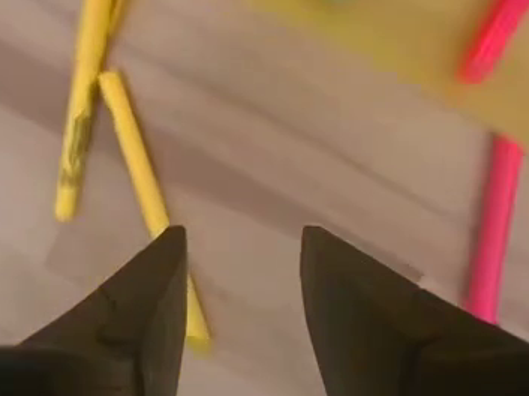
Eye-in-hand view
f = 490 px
Dragging a cursor across the photo from the left edge to the right edge, which would it pass first, the pink marker located at (493, 230) or the yellow markers located at (87, 89)? The yellow markers.
After a top-bottom mirror of this image, would the yellow markers located at (87, 89) sit in the right or left half? Left.
If this image were a map with north pointing down, which of the yellow markers located at (87, 89) or the pink marker located at (493, 230) would lie further north? The pink marker.
